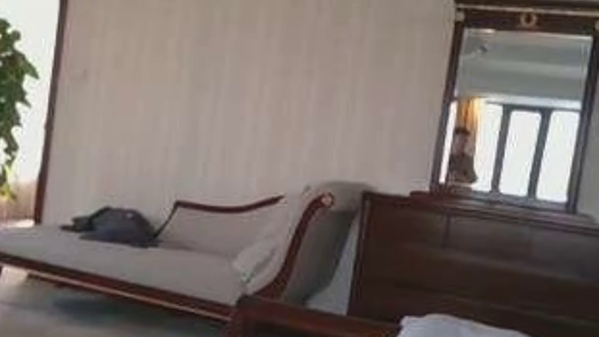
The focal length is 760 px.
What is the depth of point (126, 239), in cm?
394.7
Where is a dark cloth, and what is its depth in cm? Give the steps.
Location: (110, 226)
Endpoints: (73, 219), (155, 231)
Size in the image = sqrt((155 - 73)^2 + (231 - 219)^2) = 83 px
Real size: about 46.7 cm
Distance = focal length * real size / size in the image = 760 * 46.7 / 83 = 427.6 cm
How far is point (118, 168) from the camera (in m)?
4.343
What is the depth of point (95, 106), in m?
4.387
